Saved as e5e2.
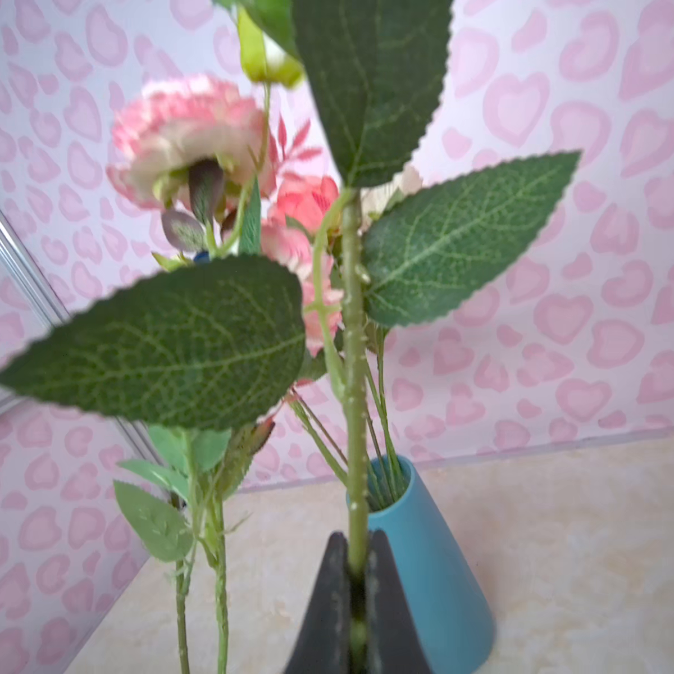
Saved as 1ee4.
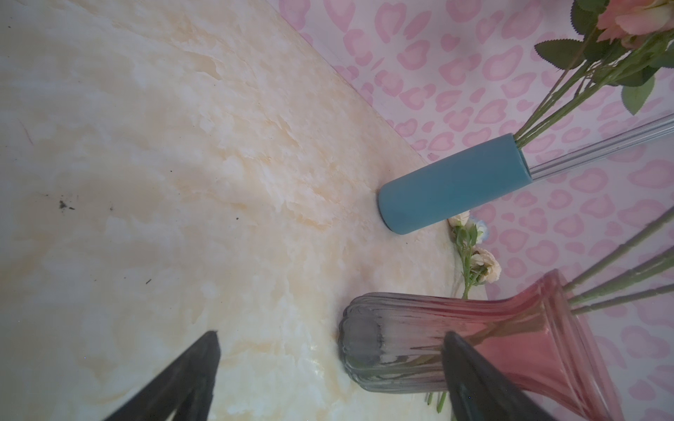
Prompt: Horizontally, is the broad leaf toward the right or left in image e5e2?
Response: Left

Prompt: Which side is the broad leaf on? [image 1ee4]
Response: Right

